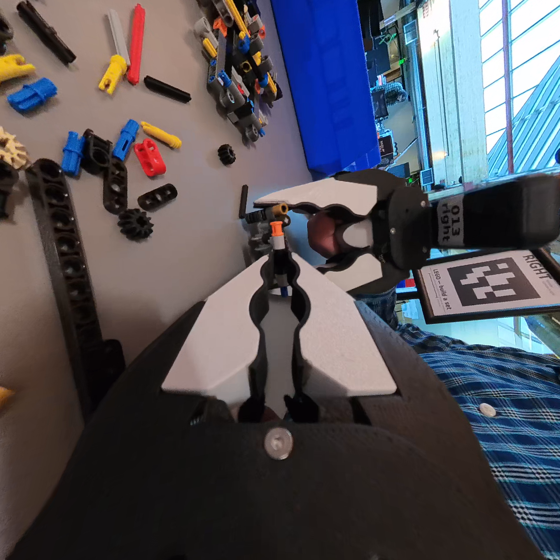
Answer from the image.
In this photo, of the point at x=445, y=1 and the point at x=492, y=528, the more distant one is the point at x=445, y=1.
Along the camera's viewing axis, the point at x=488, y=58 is 449.8 centimetres out.
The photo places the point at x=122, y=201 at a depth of 10.1 centimetres.
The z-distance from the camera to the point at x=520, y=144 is 422.7 centimetres.
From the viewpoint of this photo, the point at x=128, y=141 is 10.5 centimetres away.
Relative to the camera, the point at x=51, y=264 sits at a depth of 7.7 centimetres.
